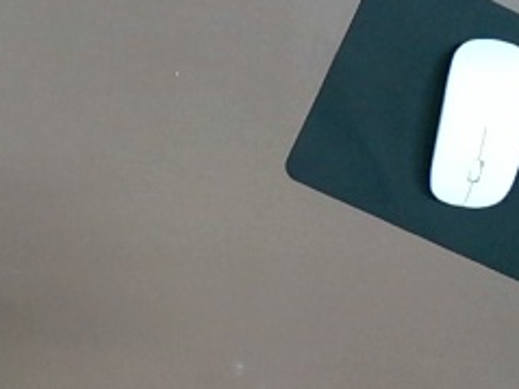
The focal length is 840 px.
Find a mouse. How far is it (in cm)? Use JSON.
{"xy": [489, 92], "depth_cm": 55.8}
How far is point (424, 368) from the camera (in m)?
0.61
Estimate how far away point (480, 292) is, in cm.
60.0
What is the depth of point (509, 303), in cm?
60.1
